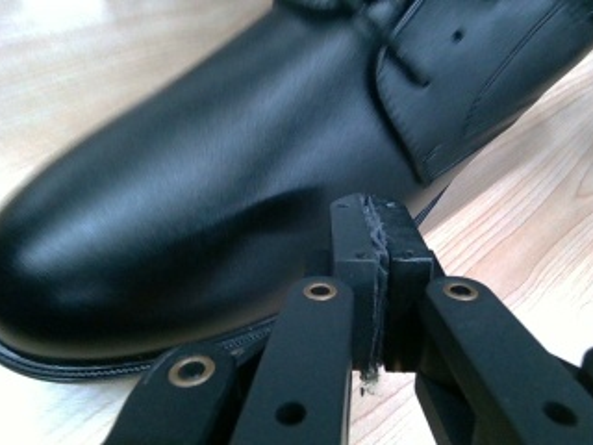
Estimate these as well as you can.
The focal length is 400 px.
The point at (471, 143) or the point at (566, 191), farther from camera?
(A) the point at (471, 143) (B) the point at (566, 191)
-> B
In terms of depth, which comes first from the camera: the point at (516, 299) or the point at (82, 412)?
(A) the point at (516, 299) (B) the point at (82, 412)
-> B
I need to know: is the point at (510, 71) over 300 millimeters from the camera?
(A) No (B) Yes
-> A
